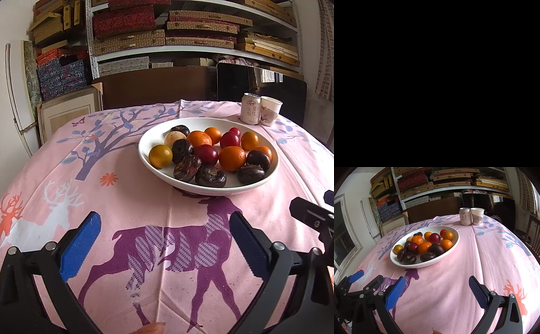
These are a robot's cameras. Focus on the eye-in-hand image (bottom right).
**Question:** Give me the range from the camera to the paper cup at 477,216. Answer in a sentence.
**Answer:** The distance between the lens and the paper cup at 477,216 is 12.6 inches.

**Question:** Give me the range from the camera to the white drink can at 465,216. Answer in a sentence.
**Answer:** The distance between the lens and the white drink can at 465,216 is 13.6 inches.

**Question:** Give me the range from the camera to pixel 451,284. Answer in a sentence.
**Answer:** The distance between the lens and pixel 451,284 is 6.4 inches.

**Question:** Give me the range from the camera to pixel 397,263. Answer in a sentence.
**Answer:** The distance between the lens and pixel 397,263 is 7.6 inches.

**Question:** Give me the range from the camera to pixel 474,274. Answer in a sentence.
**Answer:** The distance between the lens and pixel 474,274 is 6.4 inches.

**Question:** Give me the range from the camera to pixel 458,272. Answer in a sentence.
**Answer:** The distance between the lens and pixel 458,272 is 7.1 inches.

